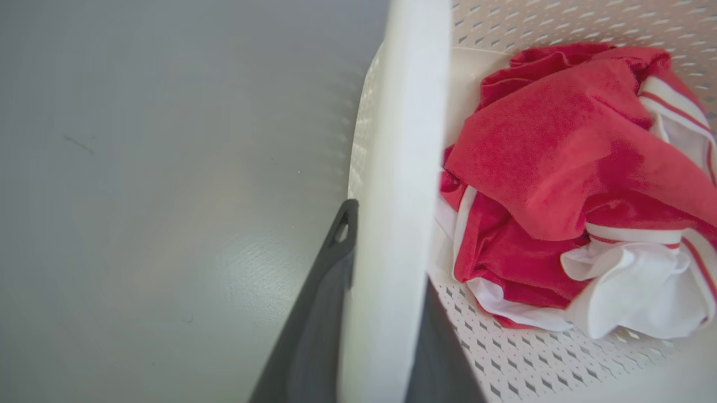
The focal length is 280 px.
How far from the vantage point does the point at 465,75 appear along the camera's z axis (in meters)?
0.181

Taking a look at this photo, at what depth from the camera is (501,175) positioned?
0.515ft

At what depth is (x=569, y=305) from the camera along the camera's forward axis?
0.171 m

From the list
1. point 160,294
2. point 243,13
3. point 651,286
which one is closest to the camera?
point 651,286

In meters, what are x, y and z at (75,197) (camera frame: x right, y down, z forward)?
(-0.192, 0.003, 0.178)

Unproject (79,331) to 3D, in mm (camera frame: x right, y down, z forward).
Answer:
(-220, 110, 202)

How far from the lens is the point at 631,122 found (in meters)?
0.127

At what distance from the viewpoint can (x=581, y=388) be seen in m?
0.148

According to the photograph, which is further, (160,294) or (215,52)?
(160,294)

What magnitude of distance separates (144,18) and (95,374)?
283mm

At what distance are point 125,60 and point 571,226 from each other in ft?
0.933

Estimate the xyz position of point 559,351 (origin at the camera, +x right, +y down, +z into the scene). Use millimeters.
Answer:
(129, 102, 168)

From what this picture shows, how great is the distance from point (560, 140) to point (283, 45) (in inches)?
6.91

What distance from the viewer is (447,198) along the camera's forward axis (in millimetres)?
199

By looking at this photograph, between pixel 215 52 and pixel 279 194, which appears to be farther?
pixel 279 194

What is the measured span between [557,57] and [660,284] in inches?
5.33

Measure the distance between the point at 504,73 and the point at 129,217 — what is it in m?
0.270

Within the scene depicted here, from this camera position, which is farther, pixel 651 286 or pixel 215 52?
pixel 215 52

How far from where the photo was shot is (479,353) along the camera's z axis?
0.550 ft

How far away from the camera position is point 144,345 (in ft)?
0.716

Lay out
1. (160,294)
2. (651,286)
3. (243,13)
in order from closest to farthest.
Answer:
1. (651,286)
2. (243,13)
3. (160,294)

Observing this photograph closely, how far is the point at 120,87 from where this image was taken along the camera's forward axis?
0.548ft

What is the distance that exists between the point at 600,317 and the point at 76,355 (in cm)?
38.1
